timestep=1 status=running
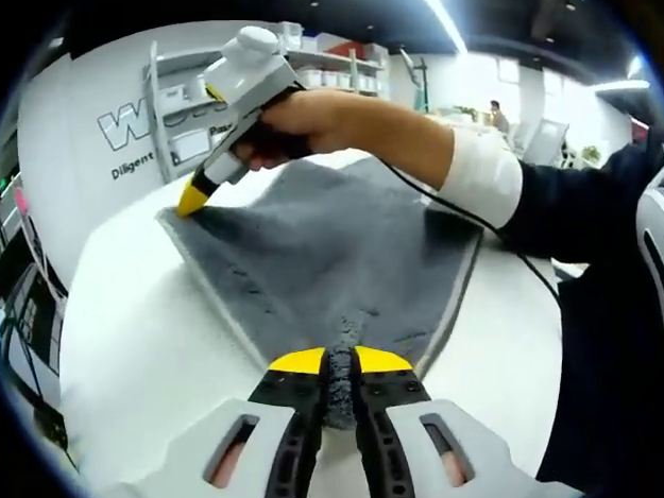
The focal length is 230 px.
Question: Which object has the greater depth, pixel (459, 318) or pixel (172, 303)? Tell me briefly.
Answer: Pixel (172, 303), it's more distant.

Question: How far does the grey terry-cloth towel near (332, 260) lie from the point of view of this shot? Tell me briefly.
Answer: It's roughly 18.7 centimetres from the lens.

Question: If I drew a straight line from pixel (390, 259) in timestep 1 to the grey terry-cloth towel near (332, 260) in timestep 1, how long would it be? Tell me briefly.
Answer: The distance is about 4.9 centimetres.

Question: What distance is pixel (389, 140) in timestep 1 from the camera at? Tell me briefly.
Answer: About 17.9 centimetres from the camera.

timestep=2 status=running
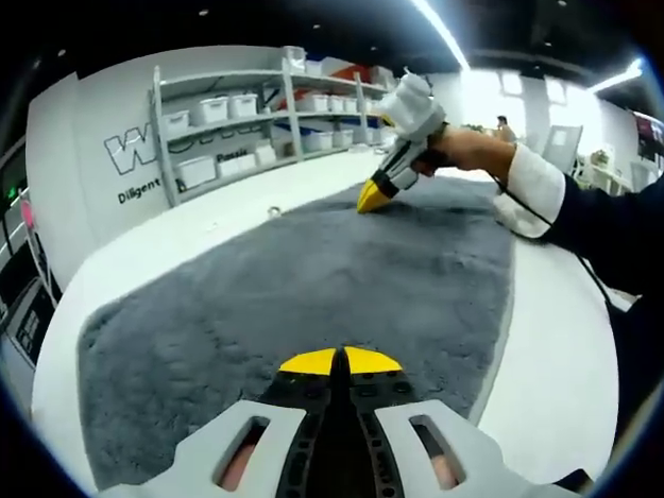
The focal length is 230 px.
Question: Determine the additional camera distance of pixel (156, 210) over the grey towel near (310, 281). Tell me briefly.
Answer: Roughly 171.5 centimetres farther from the camera.

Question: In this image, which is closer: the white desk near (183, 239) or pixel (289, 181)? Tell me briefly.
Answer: That would be the white desk near (183, 239).

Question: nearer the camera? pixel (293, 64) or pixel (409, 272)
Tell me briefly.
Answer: Pixel (409, 272), by the look of it.

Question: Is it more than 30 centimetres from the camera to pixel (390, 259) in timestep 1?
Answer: No

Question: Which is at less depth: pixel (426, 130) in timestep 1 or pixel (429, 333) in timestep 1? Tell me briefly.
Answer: The nearer one is pixel (429, 333) in timestep 1.

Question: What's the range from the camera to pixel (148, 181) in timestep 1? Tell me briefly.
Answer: Depth: 176.8 centimetres.

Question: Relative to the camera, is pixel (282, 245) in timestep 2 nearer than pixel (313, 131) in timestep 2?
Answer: Yes

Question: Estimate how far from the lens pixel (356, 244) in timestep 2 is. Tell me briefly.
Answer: 24.3 centimetres, roughly.

